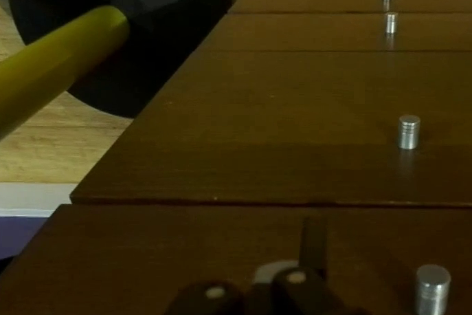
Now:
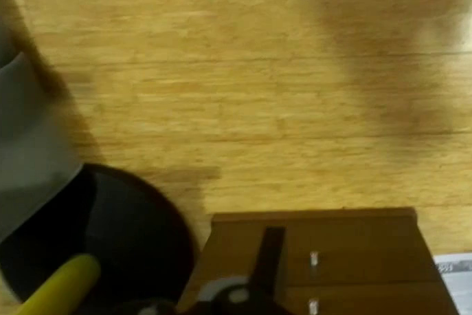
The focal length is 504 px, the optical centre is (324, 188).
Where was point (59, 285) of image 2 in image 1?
[81, 30]
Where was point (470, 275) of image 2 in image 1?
out of view
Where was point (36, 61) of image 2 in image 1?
out of view
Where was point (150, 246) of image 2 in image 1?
[185, 2]
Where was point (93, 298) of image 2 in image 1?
[122, 66]
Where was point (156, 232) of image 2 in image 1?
out of view
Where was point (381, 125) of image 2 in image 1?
out of view
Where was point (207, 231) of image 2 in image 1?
out of view
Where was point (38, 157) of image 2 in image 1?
out of view
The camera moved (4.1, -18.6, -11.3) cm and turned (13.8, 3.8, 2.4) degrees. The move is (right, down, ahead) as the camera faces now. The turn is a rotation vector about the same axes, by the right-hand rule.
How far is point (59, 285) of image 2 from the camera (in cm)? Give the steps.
Same point in image 1: (81, 30)
Lens distortion: small
Corrected for the turn = (81, 30) rotated by (-13.8, -3.8, -2.4) degrees = (46, 164)
Parallax in y = 164 - 285 = -121 px
Pixels from centre = 164 - 188 = -24 px
Depth = (focal length * move down - pixels from centre * move ahead) / parallax = (504 * (-18.6) - (-24) * (-11.3)) / (-121) = (-9374.4 - 271.2) / (-121) = -9645.6 / (-121) = 79.7 cm
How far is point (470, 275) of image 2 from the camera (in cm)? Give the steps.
Same point in image 1: out of view, so can't triangulate
Estimated depth ≈ 97.7 cm
